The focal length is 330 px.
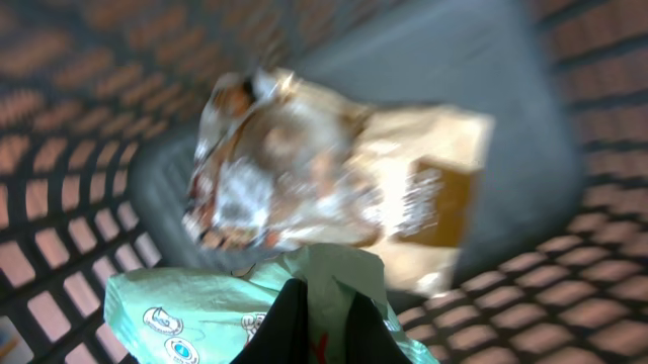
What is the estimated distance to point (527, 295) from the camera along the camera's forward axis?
0.241m

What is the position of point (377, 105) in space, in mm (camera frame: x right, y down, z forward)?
(43, -65, 274)

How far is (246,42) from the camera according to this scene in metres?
0.194

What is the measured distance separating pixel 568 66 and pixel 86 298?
37.1cm

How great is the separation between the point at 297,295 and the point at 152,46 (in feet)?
0.445

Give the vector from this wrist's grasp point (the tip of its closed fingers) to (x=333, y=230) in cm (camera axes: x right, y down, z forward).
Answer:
(0.8, 0.6, 18.2)

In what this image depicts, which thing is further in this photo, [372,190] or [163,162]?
[163,162]

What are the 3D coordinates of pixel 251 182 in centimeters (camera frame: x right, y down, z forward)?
(-5.8, -0.1, 25.6)

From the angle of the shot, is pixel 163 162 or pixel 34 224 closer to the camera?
pixel 34 224

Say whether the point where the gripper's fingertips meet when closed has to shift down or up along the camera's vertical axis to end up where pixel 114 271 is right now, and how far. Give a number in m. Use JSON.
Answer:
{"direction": "down", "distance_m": 0.028}

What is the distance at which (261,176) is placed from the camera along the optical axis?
25.6 cm

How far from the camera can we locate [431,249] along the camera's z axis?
0.273 metres

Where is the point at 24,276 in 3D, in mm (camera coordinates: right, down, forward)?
(-157, 49, 170)

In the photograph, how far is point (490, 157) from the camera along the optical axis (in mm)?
283

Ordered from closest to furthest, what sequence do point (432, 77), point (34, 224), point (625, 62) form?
point (34, 224) → point (625, 62) → point (432, 77)

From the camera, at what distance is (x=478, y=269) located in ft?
0.949

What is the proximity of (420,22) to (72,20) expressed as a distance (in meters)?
0.238

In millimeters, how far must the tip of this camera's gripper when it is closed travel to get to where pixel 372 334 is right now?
33

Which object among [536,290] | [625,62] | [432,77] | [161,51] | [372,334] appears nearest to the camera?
[372,334]

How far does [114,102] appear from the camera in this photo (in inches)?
7.11

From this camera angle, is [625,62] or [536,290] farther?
[536,290]

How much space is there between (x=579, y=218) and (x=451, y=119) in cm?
14.2

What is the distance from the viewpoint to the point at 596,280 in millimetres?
224

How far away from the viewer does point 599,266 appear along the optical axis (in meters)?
0.233

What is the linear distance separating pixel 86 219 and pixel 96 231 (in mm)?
10

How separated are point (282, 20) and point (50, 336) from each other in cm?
21.2

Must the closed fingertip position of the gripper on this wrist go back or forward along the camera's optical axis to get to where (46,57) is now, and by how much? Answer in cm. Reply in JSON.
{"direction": "forward", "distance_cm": 2.9}
